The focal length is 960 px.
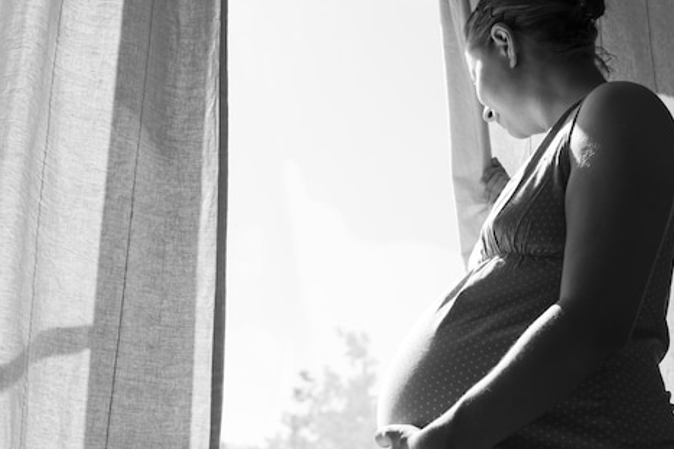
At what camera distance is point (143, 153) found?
136 centimetres

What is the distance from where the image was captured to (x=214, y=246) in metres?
1.36

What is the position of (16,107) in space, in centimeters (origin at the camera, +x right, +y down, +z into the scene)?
(-43, -16, 129)

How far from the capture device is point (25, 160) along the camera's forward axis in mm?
1278

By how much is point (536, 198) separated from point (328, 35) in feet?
3.35

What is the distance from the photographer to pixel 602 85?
920 mm

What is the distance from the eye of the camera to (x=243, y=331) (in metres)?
1.53

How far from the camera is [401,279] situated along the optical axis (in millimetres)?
1769

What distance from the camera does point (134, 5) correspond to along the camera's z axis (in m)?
1.43

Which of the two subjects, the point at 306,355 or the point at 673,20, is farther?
the point at 673,20

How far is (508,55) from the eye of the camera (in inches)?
42.3

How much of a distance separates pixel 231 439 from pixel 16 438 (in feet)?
1.27

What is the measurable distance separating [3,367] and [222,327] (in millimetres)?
293

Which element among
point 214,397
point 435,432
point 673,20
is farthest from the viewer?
point 673,20

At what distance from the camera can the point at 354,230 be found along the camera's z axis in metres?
1.75

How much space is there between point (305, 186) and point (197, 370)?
496 mm

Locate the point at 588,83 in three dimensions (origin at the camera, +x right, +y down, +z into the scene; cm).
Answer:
(28, -16, 106)

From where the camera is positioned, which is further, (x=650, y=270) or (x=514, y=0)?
(x=514, y=0)

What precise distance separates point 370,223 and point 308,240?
15 cm

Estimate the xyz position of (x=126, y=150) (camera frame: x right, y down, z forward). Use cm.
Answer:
(-30, -10, 134)

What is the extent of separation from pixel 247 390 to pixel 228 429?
68mm

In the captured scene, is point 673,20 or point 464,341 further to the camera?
point 673,20

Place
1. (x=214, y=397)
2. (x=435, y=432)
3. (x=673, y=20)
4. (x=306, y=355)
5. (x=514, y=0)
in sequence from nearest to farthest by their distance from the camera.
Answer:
(x=435, y=432)
(x=514, y=0)
(x=214, y=397)
(x=306, y=355)
(x=673, y=20)
